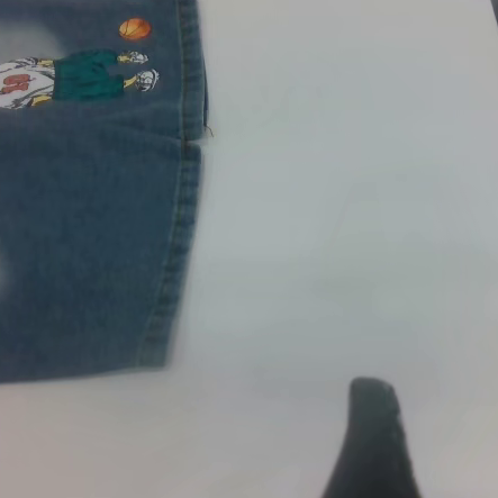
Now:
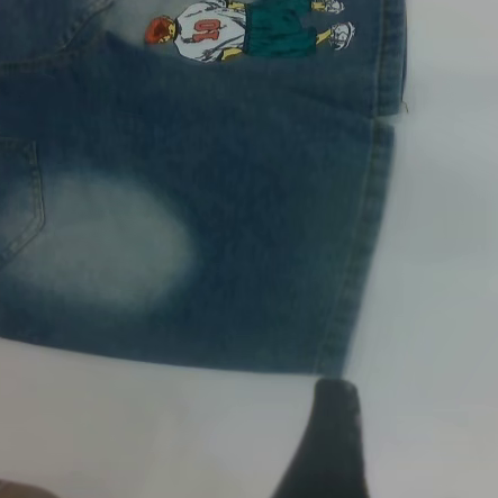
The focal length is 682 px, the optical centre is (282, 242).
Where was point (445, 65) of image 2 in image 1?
[242, 97]
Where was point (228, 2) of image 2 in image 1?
[37, 60]
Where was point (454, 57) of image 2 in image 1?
[249, 91]
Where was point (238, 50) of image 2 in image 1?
[48, 96]
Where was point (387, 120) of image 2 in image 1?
[194, 142]
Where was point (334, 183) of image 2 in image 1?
[147, 197]
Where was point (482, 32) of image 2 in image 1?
[271, 70]
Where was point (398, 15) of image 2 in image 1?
[196, 61]
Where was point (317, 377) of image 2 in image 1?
[141, 368]
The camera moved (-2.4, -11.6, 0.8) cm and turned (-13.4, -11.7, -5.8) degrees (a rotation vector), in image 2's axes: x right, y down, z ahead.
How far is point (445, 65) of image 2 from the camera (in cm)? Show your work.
Match in image 1: (242, 97)
Lens distortion: small
Without the rotation = (242, 97) rotated by (13.4, 11.7, 5.8) degrees = (410, -81)
Parallax in y = -81 − 65 = -146 px
Pixels from centre = -81 − 242 = -323 px
Depth = (focal length × move down − pixels from centre × move ahead) ÷ parallax = (682 × (-11.6) − (-323) × 0.8) ÷ (-146) = (-7911.2 − (-258.4)) ÷ (-146) = -7652.8 ÷ (-146) = 52.4 cm
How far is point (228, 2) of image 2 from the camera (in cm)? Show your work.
Match in image 1: (37, 60)
Lens distortion: small
Without the rotation = (37, 60) rotated by (13.4, 11.7, 5.8) degrees = (198, -130)
Parallax in y = -130 − 2 = -132 px
Pixels from centre = -130 − 242 = -372 px
Depth = (focal length × move down − pixels from centre × move ahead) ÷ parallax = (682 × (-11.6) − (-372) × 0.8) ÷ (-132) = (-7911.2 − (-297.6)) ÷ (-132) = -7613.6 ÷ (-132) = 57.7 cm
